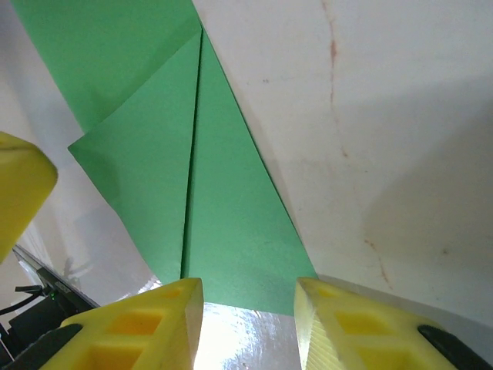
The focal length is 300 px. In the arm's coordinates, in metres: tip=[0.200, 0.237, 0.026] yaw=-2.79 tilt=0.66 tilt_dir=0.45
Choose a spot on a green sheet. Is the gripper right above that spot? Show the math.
Green sheet: pixel (134, 156)
Spot straight below the gripper: (276, 264)
Error right in the picture ≈ -0.076 m
Error up in the picture ≈ 0.020 m
Picture right, in the arm's axes = (cos(yaw), sin(yaw)) = (cos(-2.79), sin(-2.79)) = (-0.939, -0.344)
Picture up, in the arm's axes = (-sin(yaw), cos(yaw)) = (0.344, -0.939)
Move = error right × picture right + error up × picture up = -0.076 × (-0.939, -0.344) + 0.020 × (0.344, -0.939) = (0.078, 0.007) m
New position = tip + move = (0.200, 0.237) + (0.078, 0.007) = (0.278, 0.244) m
Distance to move = √(0.078² + 0.007²) = 0.078 m
Lined up (within 0.02 m)? 0.078 ≥ 0.02, so no
